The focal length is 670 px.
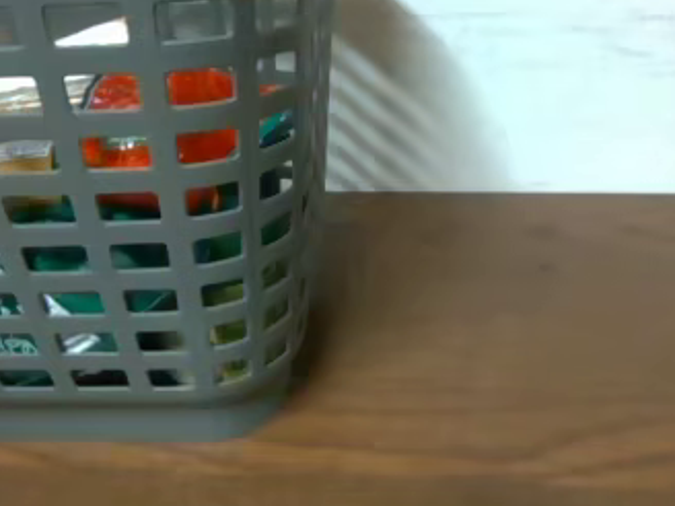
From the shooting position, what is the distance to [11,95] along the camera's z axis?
25.2cm

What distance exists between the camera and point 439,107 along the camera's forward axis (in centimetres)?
59.6

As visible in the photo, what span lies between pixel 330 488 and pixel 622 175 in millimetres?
432

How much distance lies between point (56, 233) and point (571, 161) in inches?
18.48

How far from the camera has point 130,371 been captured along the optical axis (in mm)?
323

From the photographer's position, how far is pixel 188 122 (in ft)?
0.81

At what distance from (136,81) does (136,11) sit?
4.1cm

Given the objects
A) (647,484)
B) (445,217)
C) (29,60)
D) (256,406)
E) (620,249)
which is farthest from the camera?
(445,217)

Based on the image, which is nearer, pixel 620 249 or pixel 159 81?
pixel 159 81

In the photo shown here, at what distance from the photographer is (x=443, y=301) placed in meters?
0.46

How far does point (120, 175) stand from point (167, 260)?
0.05m

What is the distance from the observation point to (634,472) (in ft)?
1.04

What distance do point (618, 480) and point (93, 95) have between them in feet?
0.95

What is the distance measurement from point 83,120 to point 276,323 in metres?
0.13

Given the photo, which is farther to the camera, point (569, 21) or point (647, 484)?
point (569, 21)

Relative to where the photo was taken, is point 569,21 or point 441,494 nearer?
point 441,494

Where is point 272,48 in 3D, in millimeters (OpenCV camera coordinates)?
(-23, -75, 249)

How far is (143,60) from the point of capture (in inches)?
9.28

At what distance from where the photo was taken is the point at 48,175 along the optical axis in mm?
262

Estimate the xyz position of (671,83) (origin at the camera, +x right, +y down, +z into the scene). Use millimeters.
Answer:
(286, -144, 560)

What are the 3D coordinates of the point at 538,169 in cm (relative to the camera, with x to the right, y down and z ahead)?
(18.6, -7.6, 61.2)

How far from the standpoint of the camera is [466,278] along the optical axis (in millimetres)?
488

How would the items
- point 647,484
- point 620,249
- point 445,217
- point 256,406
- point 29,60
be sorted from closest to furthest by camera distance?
point 29,60
point 647,484
point 256,406
point 620,249
point 445,217
